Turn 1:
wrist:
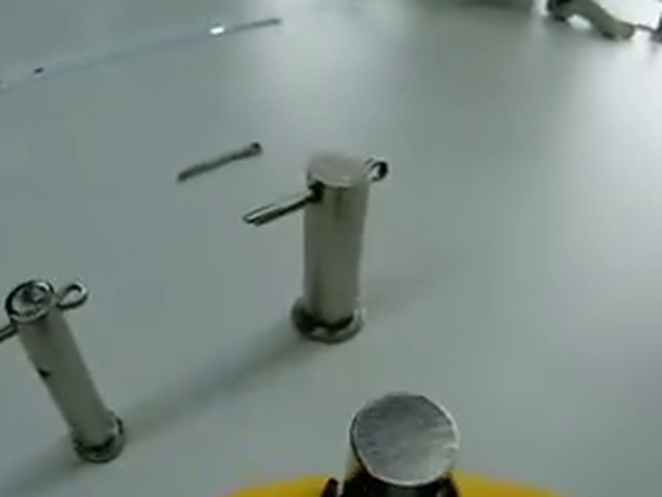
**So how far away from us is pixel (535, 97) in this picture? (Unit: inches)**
16.1 inches

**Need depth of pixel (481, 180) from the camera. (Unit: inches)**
11.4 inches

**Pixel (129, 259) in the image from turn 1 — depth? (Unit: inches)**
8.5 inches

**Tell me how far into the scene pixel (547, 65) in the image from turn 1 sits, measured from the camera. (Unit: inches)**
19.4 inches

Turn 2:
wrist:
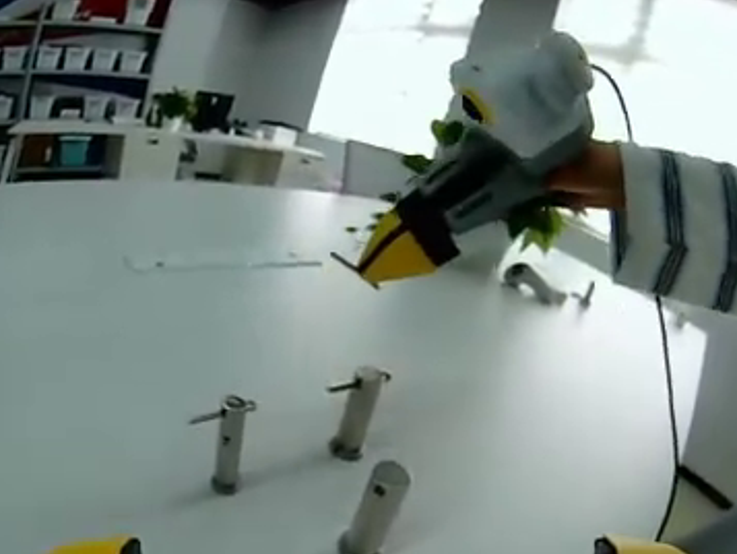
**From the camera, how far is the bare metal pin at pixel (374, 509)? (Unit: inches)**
7.6 inches

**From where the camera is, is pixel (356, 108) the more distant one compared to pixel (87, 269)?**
Yep

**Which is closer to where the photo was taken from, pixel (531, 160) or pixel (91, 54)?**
Pixel (531, 160)

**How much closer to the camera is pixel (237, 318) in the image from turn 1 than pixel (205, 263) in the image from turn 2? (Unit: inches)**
14.4 inches

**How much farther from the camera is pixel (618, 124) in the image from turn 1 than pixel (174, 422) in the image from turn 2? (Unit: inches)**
4.8 inches

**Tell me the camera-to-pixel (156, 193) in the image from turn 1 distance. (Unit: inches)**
10.1 inches

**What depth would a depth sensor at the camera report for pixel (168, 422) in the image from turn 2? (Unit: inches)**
10.5 inches

